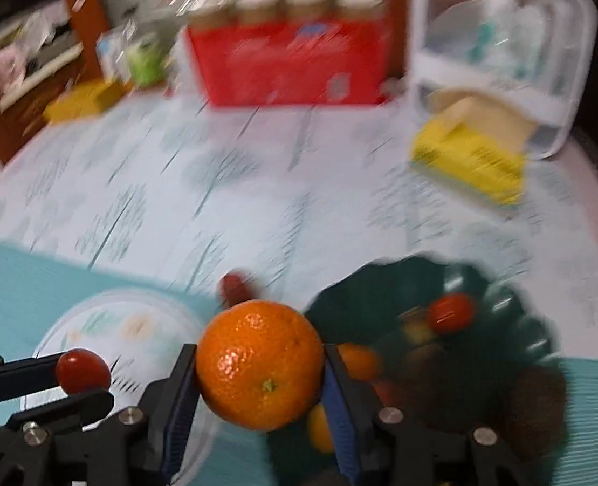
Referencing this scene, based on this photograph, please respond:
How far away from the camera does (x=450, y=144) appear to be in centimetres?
32.0

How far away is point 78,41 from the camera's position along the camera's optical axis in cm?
58.2

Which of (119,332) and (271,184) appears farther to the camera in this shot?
(271,184)

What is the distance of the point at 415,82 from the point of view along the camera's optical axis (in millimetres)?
402

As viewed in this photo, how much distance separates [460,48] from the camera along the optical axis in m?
0.349

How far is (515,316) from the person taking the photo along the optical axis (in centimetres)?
22.8

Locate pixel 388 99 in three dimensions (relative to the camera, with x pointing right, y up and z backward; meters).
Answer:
(0.153, 0.237, -0.497)

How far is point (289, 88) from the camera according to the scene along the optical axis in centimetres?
45.4

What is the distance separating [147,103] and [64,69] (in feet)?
4.062

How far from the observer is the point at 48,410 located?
8.8 centimetres

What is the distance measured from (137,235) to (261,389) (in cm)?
29.0

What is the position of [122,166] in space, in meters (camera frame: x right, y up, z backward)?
(-0.249, 0.114, -0.416)

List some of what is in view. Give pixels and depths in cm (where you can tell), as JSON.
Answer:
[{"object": "white-and-teal tree-print cloth", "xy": [312, 198], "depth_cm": 34.8}, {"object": "brown wooden shelf cabinet", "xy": [5, 4]}]

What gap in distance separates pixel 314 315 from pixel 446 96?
268 mm

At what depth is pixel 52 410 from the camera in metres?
0.089

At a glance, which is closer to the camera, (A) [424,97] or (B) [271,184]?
(B) [271,184]

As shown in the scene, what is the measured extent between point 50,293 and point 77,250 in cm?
6.1

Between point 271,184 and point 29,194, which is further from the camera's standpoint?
point 29,194
